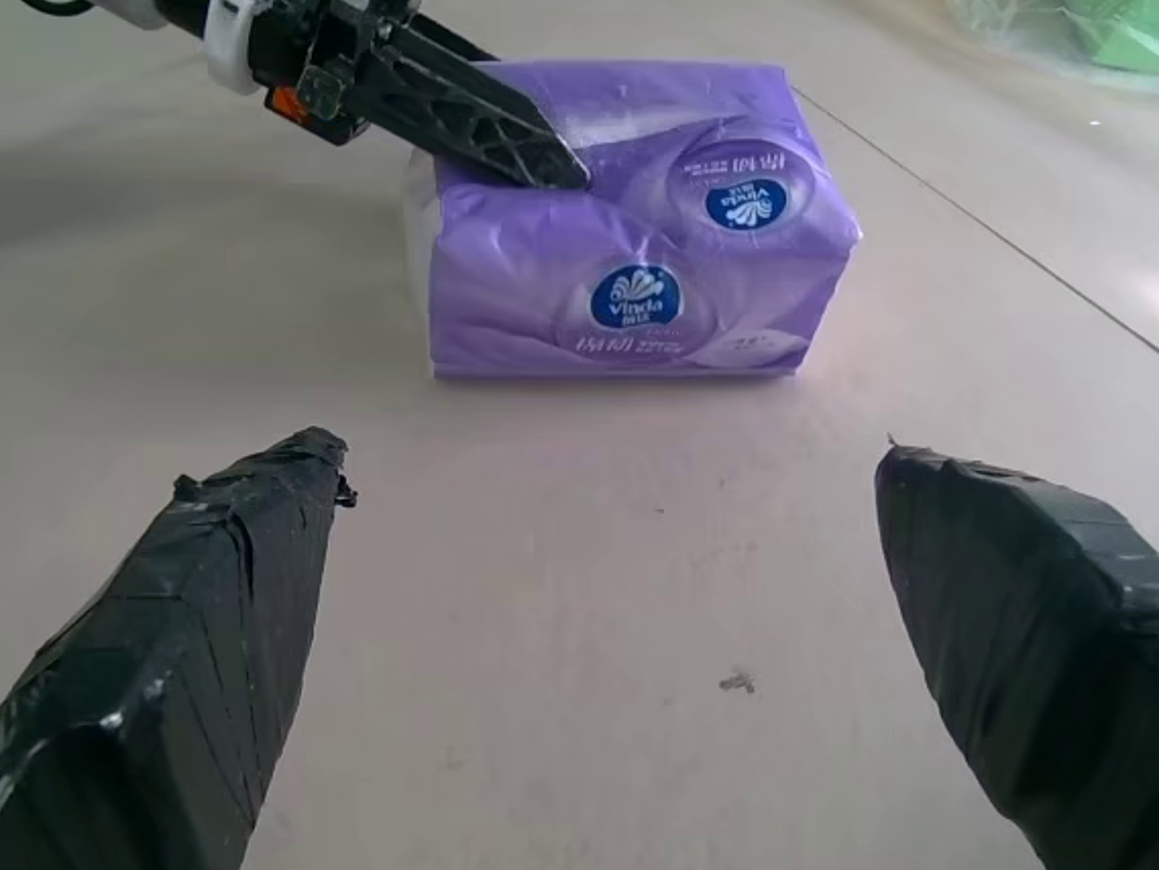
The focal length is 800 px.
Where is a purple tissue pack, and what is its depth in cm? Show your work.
Pixel: (699, 257)
Edge pixels: (408, 220), (854, 220)
Size in pixels = 854 - 408 = 446 px
Physical size ~ 13.6 cm
Depth = focal length * physical size / size in pixels = 800 * 13.6 / 446 = 24.4 cm
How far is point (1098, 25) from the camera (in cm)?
40.7
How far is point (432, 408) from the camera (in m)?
0.254
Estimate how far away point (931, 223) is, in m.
0.327
